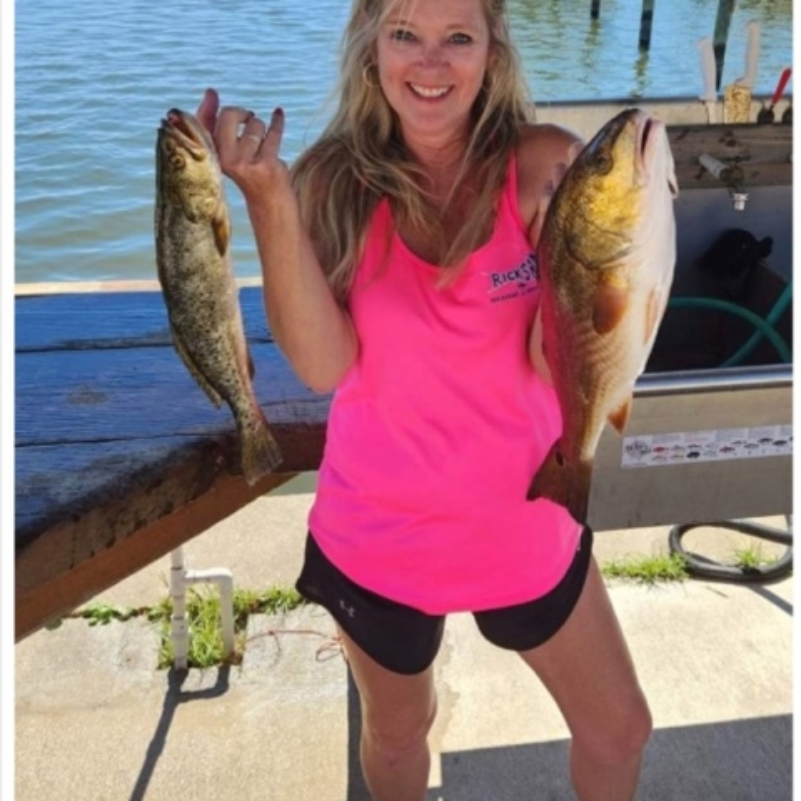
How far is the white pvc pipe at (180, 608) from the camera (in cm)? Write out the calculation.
Edge pixels: (181, 546), (184, 669)
Physical size ≈ 39.2 cm
Apparent size = √((184 − 181)² + (669 − 546)²) = 123 px
Focal length ≈ 1050 px
Depth = focal length × physical size ÷ apparent size = 1050 × 39.2 ÷ 123 = 334.6 cm
